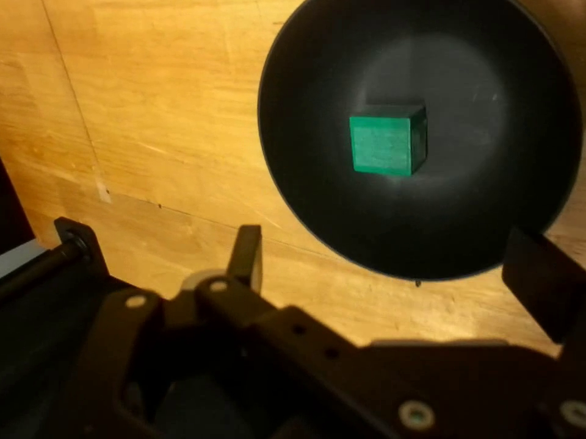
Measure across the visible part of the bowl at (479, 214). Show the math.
Real span ≈ 18.2 cm
Edges: (260, 140), (582, 140)
Apparent span = 582 - 260 = 322 px
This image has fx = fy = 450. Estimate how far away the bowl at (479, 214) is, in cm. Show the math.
Depth = focal length × real span / apparent span = 450 × 18.2 / 322 = 25.4 cm
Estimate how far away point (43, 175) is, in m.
0.61
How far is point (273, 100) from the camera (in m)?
0.29
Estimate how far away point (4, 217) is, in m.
0.70
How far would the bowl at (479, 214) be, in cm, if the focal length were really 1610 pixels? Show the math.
Depth = focal length × real span / apparent span = 1610 × 18.2 / 322 = 91.0 cm
